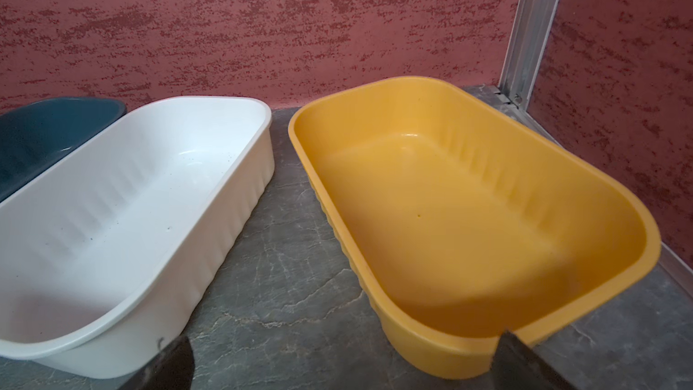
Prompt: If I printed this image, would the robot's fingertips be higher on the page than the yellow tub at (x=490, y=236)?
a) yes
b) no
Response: b) no

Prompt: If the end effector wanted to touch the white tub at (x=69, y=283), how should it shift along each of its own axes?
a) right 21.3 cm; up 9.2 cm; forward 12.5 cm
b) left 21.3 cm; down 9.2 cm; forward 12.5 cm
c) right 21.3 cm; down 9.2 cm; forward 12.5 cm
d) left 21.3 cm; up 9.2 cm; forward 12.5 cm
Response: b) left 21.3 cm; down 9.2 cm; forward 12.5 cm

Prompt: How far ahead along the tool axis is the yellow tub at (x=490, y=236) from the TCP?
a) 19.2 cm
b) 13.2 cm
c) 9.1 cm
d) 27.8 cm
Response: b) 13.2 cm

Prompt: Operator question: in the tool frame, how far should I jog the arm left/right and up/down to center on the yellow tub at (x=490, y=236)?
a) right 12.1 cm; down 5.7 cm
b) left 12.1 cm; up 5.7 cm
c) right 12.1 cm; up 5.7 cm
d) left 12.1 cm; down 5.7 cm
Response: a) right 12.1 cm; down 5.7 cm

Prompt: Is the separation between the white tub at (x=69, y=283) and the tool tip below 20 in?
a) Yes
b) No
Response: a) Yes

